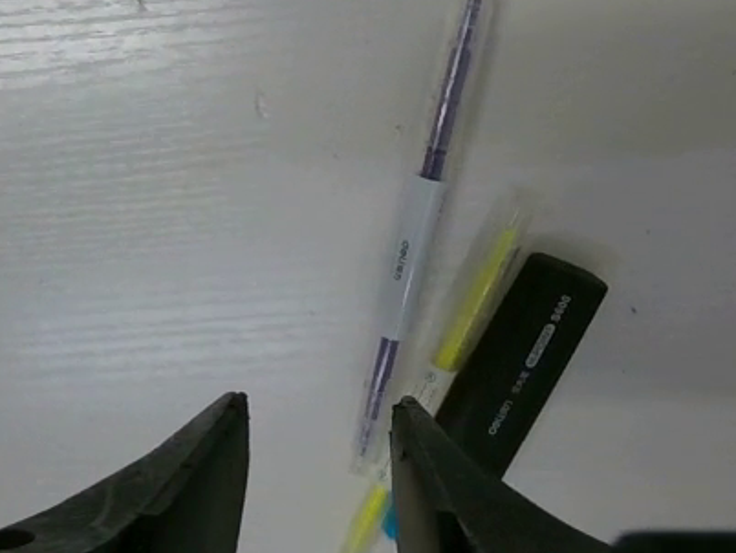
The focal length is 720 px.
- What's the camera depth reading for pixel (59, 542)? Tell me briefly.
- Seen from the camera, pixel (59, 542) lies at a depth of 7.2 cm.
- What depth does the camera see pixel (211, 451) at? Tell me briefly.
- The range from the camera to pixel (211, 451) is 10.9 cm.
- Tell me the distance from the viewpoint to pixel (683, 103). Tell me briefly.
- Pixel (683, 103) sits 18.7 cm from the camera.
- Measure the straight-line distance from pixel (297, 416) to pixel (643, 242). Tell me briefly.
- Pixel (297, 416) and pixel (643, 242) sit about 11.6 cm from each other.
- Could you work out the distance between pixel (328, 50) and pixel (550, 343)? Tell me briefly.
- The actual distance between pixel (328, 50) and pixel (550, 343) is close to 9.9 cm.
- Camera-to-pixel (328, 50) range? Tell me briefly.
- The range from the camera to pixel (328, 50) is 18.5 cm.
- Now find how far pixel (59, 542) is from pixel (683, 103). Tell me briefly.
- Taking depth into account, pixel (683, 103) and pixel (59, 542) are 17.6 cm apart.
